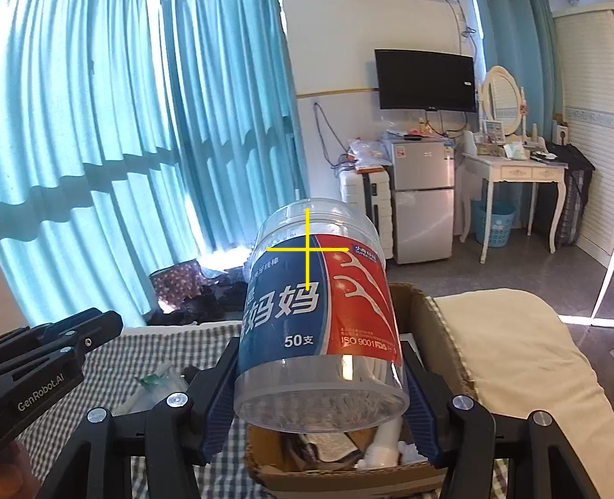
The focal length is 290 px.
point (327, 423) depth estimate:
10 cm.
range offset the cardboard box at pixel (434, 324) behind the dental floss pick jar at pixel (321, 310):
26 cm.
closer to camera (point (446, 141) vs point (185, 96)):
Point (446, 141).
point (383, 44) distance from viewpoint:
157 cm.
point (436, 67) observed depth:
154 cm.
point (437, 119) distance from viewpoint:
176 cm.
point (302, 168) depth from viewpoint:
200 cm.
